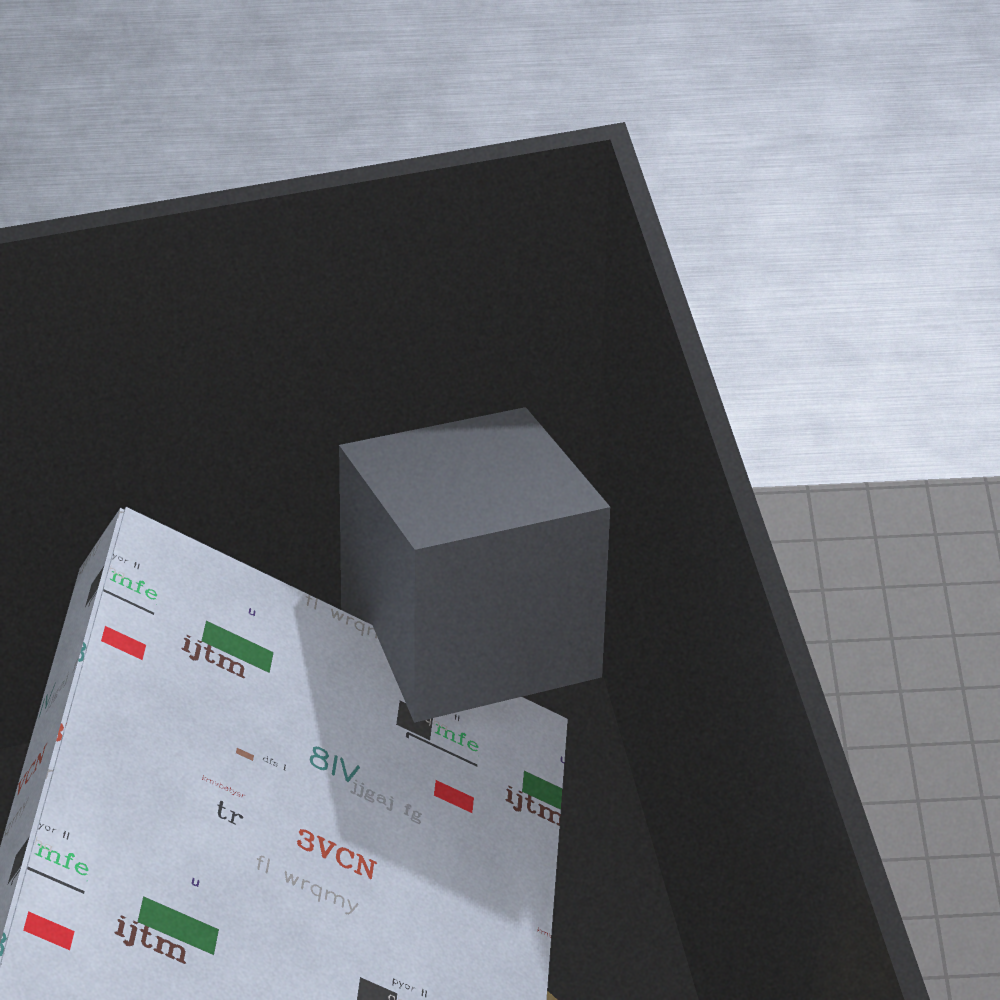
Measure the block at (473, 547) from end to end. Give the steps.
Real span ~ 6.7 cm
Edge pixels: (448, 423), (504, 700)
Span in the image = sqrt((504 - 448)**2 + (700 - 423)**2) = 283 px
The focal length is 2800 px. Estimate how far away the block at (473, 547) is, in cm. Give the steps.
Depth = focal length * real span / span in the image = 2800 * 6.7 / 283 = 66.3 cm
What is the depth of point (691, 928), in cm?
76.7
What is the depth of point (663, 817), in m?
0.78
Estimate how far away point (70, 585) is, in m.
0.77
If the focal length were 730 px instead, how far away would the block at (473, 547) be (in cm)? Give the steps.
Depth = focal length * real span / span in the image = 730 * 6.7 / 283 = 17.3 cm
